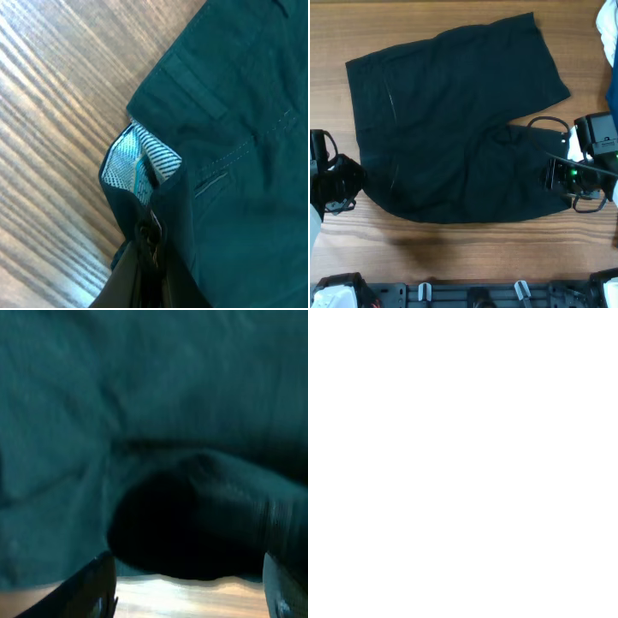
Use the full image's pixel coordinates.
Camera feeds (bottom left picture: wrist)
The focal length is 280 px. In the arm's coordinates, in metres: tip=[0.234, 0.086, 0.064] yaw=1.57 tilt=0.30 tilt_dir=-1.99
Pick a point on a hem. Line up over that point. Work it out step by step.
Hem: pixel (224, 469)
Where the gripper would land: (231, 484)
Offset right in the image ≈ -0.004 m
Offset up in the image ≈ 0.009 m
Image right, in the arm's axes = (cos(yaw), sin(yaw)) = (cos(1.57), sin(1.57)) = (0.001, 1.000)
Image up, in the arm's axes = (-sin(yaw), cos(yaw)) = (-1.000, 0.001)
Move = offset right × image right + offset up × image up = -0.004 × (0.001, 1.000) + 0.009 × (-1.000, 0.001) = (-0.009, -0.004) m
New position = tip + move = (0.234, 0.086) + (-0.009, -0.004) = (0.225, 0.082) m
Length of the move = √((-0.009)² + (-0.004)²) = 0.010 m
Lined up to begin with (within 0.02 m)? 0.010 < 0.02, so yes
